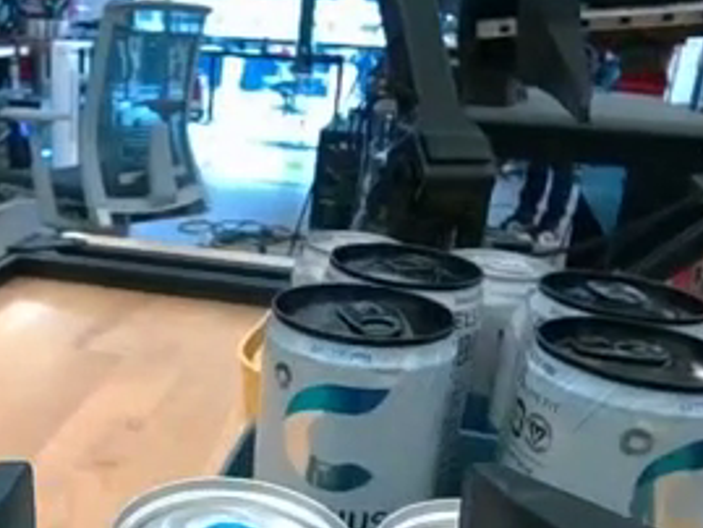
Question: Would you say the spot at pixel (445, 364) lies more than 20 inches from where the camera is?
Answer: No

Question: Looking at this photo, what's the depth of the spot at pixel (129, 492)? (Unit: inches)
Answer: 16.2

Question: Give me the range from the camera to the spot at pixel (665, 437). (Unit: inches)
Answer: 9.0

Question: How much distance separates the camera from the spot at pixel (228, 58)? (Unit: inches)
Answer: 162.5

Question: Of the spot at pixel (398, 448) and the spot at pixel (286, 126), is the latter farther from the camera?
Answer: Yes

